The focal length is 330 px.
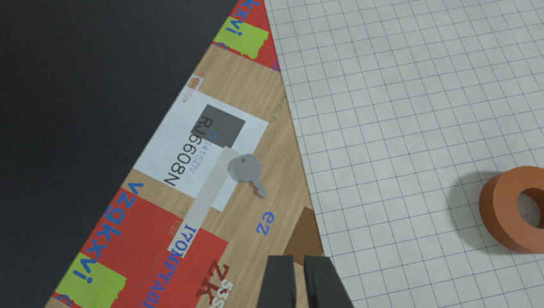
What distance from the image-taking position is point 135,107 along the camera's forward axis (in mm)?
1003

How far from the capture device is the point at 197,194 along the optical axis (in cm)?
28.2

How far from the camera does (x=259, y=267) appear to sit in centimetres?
26.4

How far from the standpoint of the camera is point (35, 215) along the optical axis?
2.967 feet

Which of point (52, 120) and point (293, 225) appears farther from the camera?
point (52, 120)

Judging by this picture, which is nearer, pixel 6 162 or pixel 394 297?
pixel 394 297

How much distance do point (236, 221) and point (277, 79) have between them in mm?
137

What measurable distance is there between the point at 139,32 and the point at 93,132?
0.365m

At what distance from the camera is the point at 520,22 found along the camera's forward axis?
0.333m

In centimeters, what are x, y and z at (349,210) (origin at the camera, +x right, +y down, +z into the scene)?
(6.5, 4.7, 27.6)

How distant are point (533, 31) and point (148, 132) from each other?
0.899 metres

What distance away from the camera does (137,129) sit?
98.0cm

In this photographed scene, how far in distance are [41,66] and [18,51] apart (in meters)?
0.102

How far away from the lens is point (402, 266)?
0.861 ft

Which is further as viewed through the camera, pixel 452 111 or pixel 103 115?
pixel 103 115

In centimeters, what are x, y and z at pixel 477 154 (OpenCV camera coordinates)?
(18.0, 0.1, 29.0)

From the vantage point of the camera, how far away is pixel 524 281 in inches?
10.17
